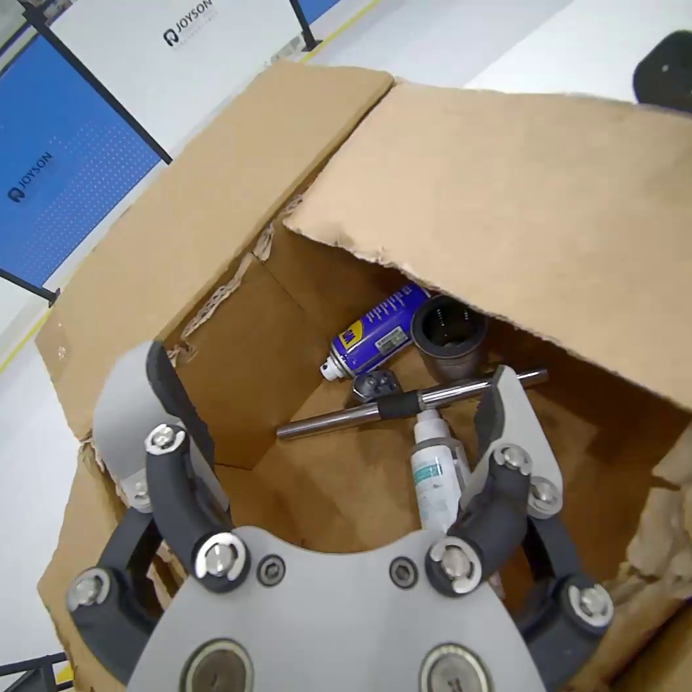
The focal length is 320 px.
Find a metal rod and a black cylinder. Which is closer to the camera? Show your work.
Metal rod: pixel (347, 420), depth: about 26.7 cm
Black cylinder: pixel (451, 333), depth: about 22.9 cm
Depths: 22.9 < 26.7
Closer: black cylinder
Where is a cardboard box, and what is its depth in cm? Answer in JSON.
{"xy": [517, 195], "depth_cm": 14.0}
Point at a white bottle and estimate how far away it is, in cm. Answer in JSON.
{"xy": [434, 472], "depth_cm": 20.0}
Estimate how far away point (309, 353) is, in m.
0.282
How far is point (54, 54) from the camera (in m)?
1.637
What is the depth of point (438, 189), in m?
0.158
